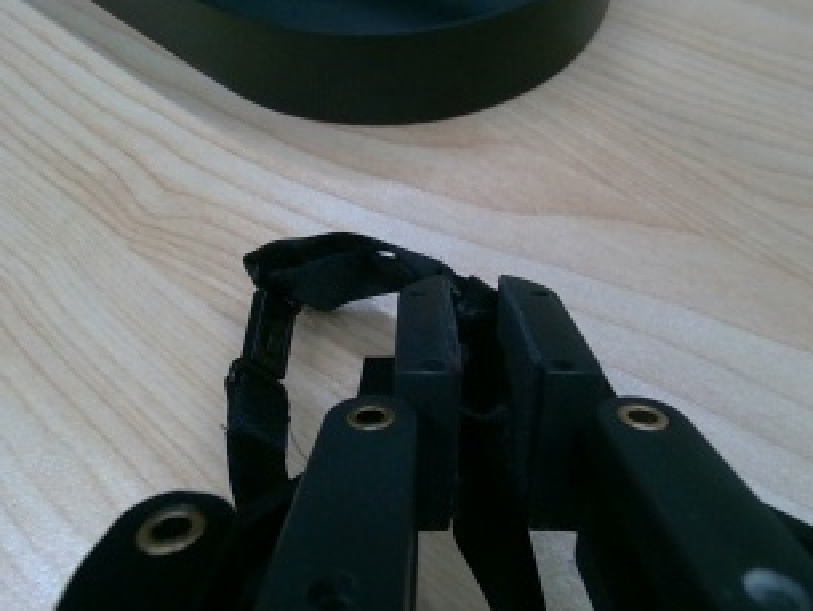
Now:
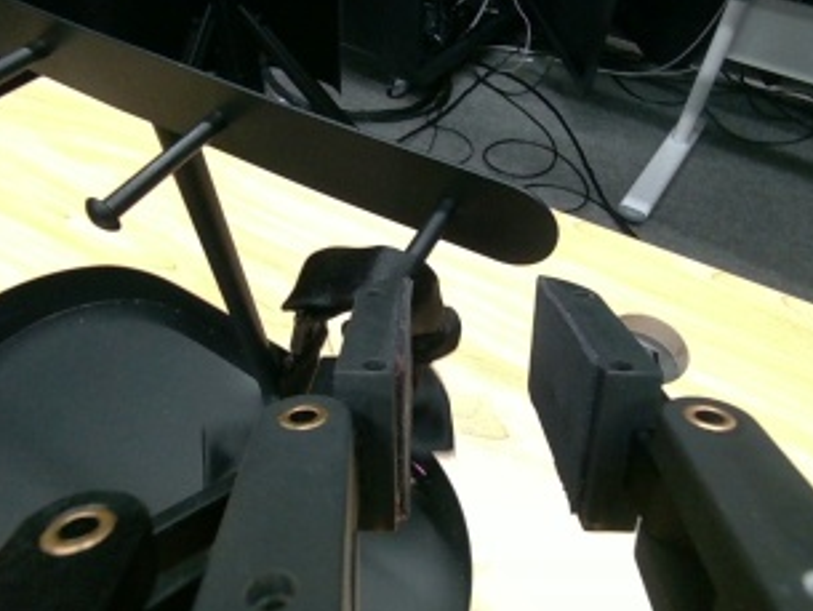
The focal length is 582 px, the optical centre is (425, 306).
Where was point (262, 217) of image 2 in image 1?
out of view
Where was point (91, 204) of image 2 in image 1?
out of view
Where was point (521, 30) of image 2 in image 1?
out of view
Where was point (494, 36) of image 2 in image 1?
out of view
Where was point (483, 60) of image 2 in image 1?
out of view
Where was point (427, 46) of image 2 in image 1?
out of view
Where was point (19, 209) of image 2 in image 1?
out of view
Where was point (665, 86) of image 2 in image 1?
out of view
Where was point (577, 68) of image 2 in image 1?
out of view
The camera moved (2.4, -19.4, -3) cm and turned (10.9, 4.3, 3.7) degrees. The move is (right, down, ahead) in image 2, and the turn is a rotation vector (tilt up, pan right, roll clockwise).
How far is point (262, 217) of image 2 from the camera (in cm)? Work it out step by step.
In image 1: out of view, so can't triangulate
Estimated depth ~ 39.7 cm
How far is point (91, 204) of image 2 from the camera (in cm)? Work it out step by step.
In image 1: out of view, so can't triangulate
Estimated depth ~ 12.8 cm
